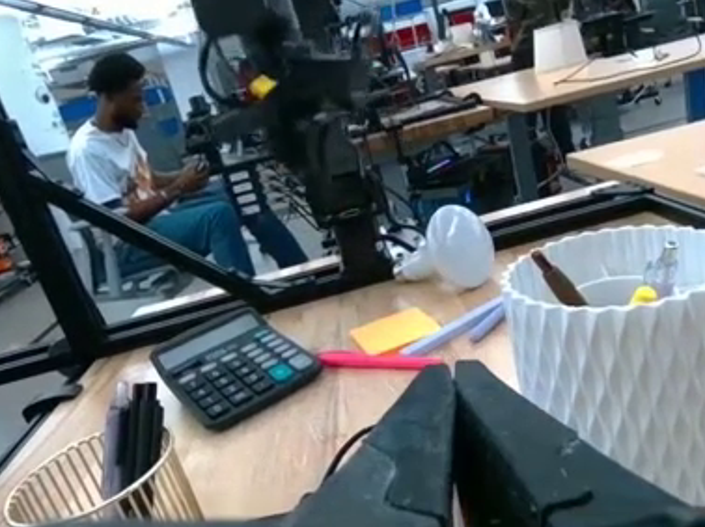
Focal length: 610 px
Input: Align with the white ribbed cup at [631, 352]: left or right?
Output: right
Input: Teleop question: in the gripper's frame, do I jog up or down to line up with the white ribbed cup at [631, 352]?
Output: down
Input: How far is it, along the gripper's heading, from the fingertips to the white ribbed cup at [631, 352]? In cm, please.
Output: 15 cm
